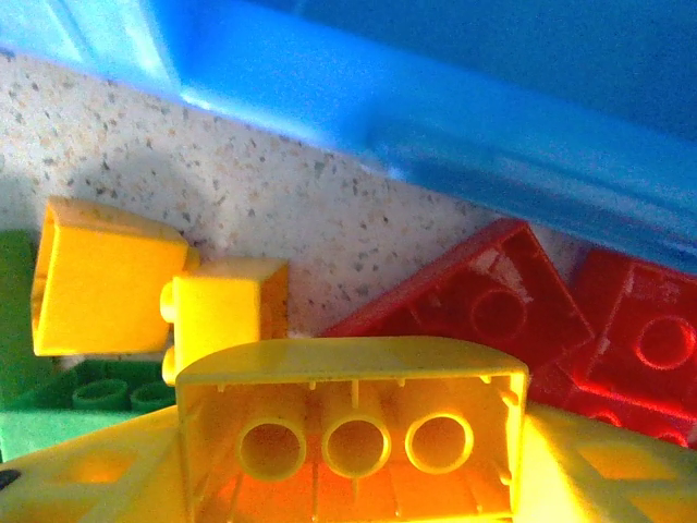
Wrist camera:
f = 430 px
How far is the tray wall seen at (436, 120) from me, looking through this camera (centimetres)? Round it. Just the number. 6
Does the gap between the lens and the spot at pixel (362, 344) exceed 4cm? (Y/N) Y
Identify whichever of the spot at pixel (485, 185) and the spot at pixel (35, 86) lies farther from the camera. spot at pixel (35, 86)
The spot at pixel (115, 207) closer than the spot at pixel (487, 388)? (Y/N) N
Is the hollow yellow lego seen at (349, 418) less than 19cm from the camera? (Y/N) Y
